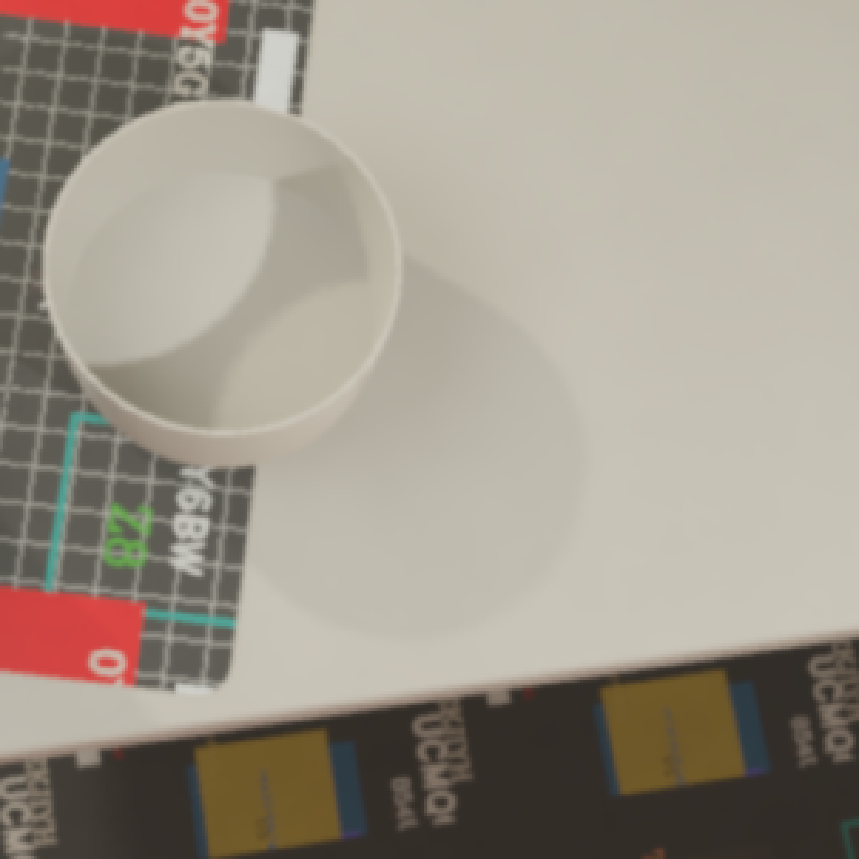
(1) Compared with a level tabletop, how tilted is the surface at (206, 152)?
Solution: 86°
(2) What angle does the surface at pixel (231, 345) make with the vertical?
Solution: 90°
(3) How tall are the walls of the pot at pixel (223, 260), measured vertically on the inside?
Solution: 66 mm
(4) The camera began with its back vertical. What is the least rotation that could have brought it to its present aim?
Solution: 72°
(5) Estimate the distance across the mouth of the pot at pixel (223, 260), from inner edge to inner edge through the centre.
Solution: 150 mm
